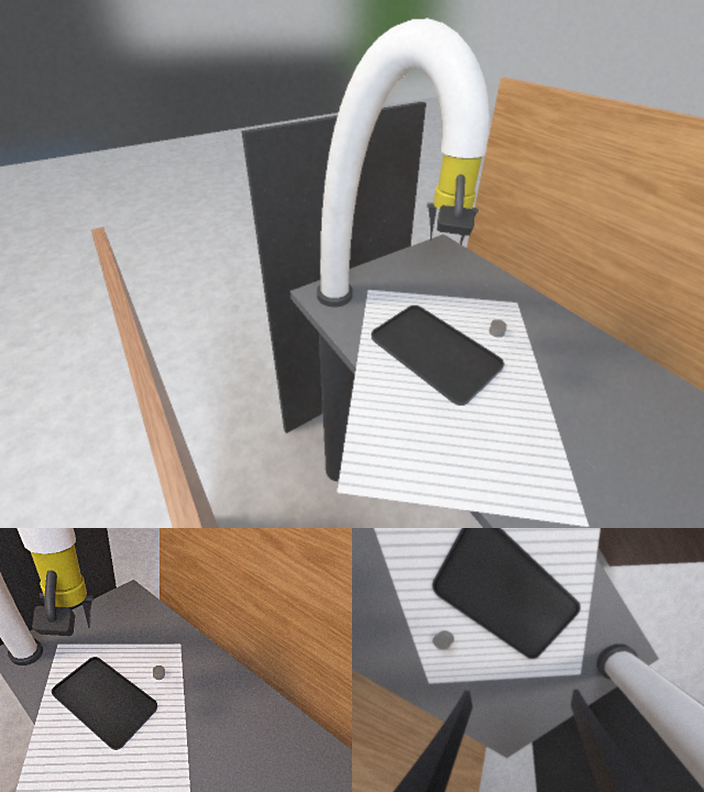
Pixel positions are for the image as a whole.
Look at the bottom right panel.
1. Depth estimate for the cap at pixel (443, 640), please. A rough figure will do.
Approx. 32 cm.
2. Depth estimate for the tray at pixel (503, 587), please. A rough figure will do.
Approx. 30 cm.
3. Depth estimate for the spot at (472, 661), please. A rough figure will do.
Approx. 38 cm.
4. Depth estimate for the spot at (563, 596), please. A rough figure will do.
Approx. 31 cm.
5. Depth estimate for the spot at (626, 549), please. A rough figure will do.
Approx. 76 cm.
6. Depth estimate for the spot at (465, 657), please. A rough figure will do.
Approx. 37 cm.
